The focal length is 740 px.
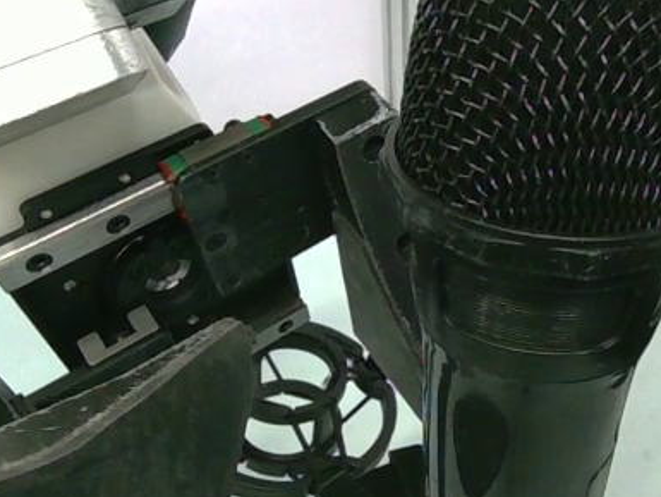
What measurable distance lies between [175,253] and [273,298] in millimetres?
46

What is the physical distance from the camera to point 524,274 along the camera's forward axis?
9.1cm

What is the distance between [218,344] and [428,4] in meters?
0.069

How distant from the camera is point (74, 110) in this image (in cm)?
17.0

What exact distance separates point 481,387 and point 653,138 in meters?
0.046

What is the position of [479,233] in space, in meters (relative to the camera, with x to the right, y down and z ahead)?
(0.019, -0.002, 0.090)

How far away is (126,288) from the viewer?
220 mm

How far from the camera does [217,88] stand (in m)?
0.849

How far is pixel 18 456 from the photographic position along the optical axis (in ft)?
0.285

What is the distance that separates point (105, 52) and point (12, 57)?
0.051 feet

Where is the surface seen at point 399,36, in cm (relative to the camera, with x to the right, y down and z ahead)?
(8.8, -26.3, 92.2)

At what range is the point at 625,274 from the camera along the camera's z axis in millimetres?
89

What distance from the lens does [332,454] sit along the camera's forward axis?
32.1 cm

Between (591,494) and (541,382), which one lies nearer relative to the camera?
(541,382)

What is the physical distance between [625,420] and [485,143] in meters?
0.501

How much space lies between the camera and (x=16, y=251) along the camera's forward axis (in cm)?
19.0

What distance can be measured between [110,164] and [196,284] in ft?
0.173

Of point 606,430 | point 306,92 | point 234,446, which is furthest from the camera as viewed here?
point 306,92

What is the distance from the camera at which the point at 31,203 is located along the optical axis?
191 mm

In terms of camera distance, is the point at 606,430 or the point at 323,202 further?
the point at 323,202

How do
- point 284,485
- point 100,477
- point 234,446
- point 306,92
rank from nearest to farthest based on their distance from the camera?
1. point 100,477
2. point 234,446
3. point 284,485
4. point 306,92

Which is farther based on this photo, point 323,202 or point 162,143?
point 323,202

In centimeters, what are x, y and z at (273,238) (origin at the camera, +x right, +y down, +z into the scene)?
(-1.5, -0.3, 22.1)
